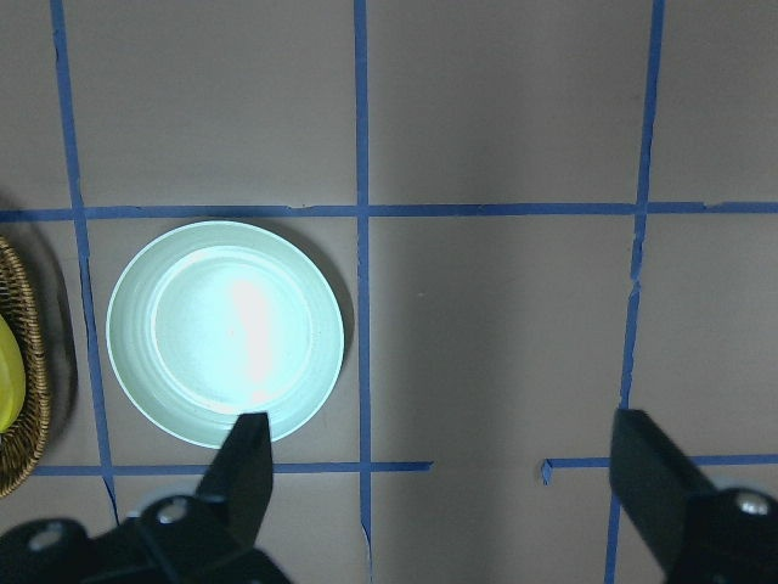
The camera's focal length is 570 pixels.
[request] Along the line the hand is pointing, how far ahead of the fingertips does the plate seen at (225, 327) lie in metres?
[reply] 0.328 meters.
[request] Is the gripper currently to the right of the plate seen at (225, 327), so that it must move left?
[reply] Yes.
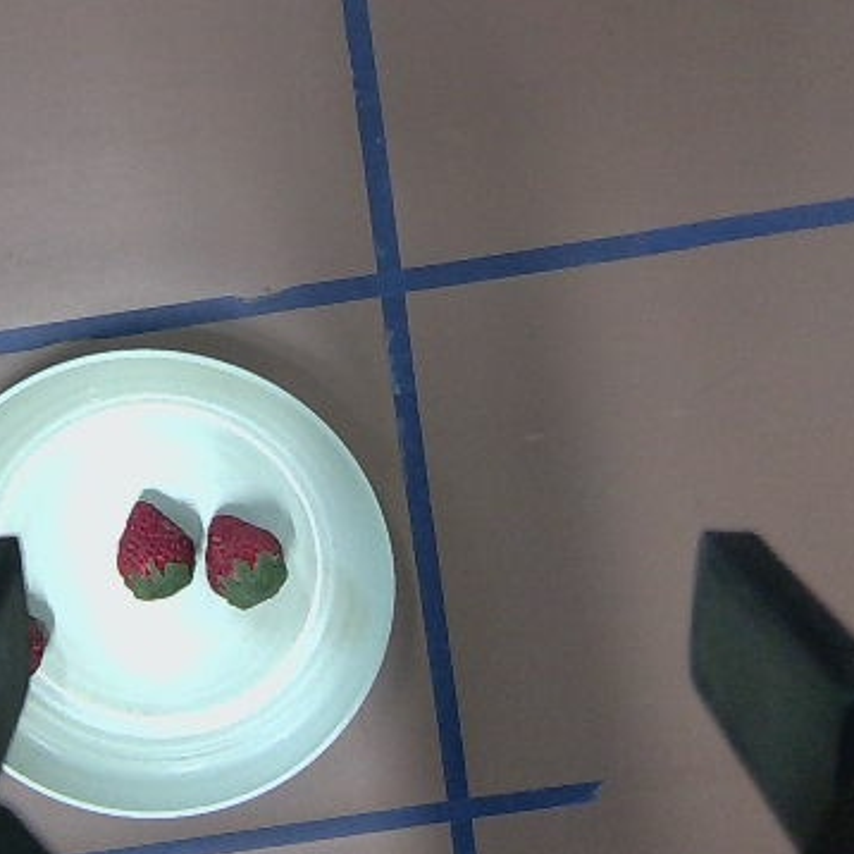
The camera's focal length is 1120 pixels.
[request] Along the line the hand is pointing, how far ahead of the fingertips does the plate seen at (175, 707) lie in metres?
[reply] 0.320 meters.
[request] Is the gripper currently to the right of the plate seen at (175, 707), so that it must move left?
[reply] Yes.
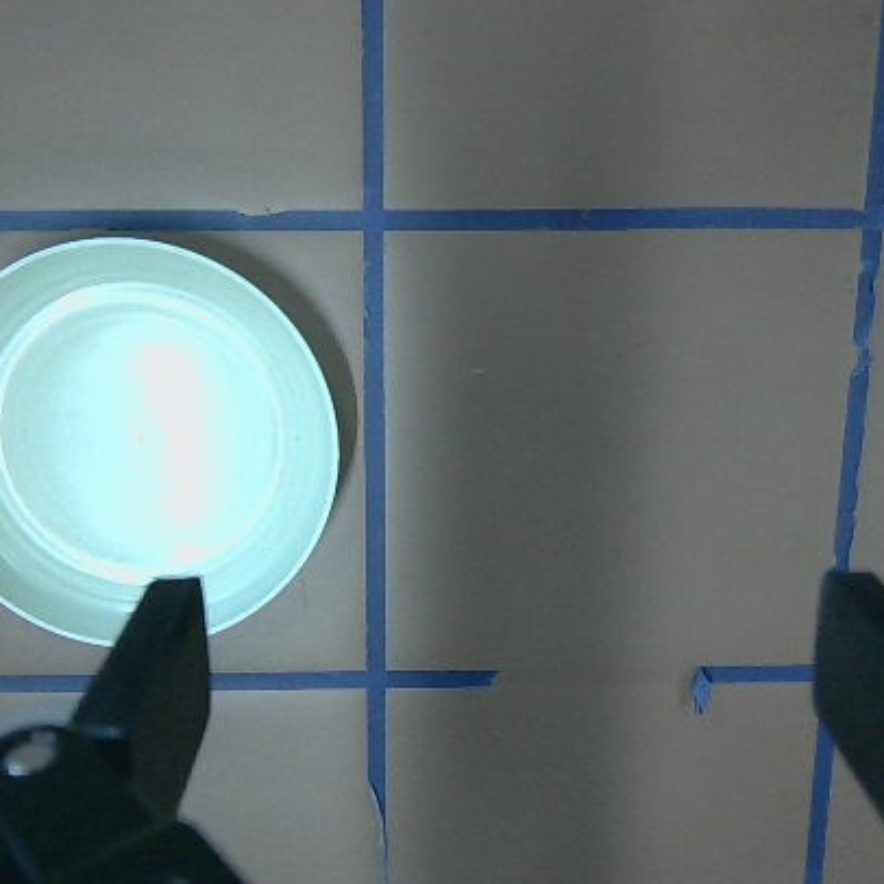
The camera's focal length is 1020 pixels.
[request] Along the line the hand is pointing, how far ahead of the fingertips does the plate seen at (125, 414) lie in metres?
[reply] 0.327 meters.
[request] Is the gripper currently to the right of the plate seen at (125, 414), so that it must move left?
[reply] Yes.
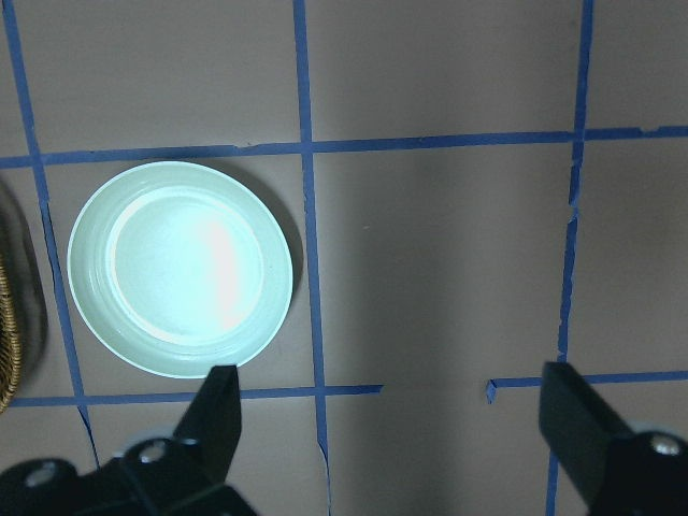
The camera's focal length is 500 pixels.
[request] Along the line the hand is pointing, how far ahead of the fingertips does the plate seen at (180, 274) lie in metres?
[reply] 0.301 meters.
[request] Is the gripper currently to the right of the plate seen at (180, 274), so that it must move left?
[reply] Yes.
